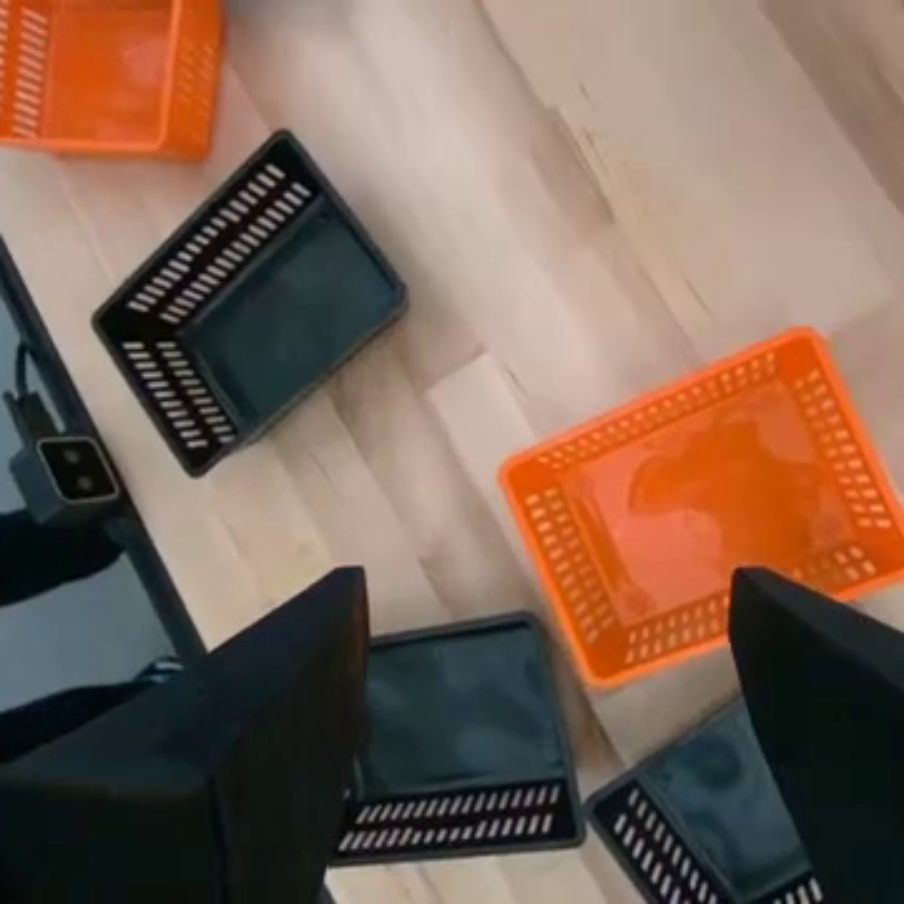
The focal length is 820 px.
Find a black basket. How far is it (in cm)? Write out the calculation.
Location: (264, 292)
Opposite edges: (138, 395), (349, 213)
Size in pixels = √((349 - 138)² + (395 - 213)²) = 279 px
Actual size ≈ 15.5 cm
Depth = focal length · actual size / size in pixels = 820 · 15.5 / 279 = 45.6 cm
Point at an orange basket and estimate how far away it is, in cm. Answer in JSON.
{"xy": [716, 478], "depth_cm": 40.7}
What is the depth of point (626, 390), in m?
0.422
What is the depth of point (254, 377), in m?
0.481
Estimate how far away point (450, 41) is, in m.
0.444
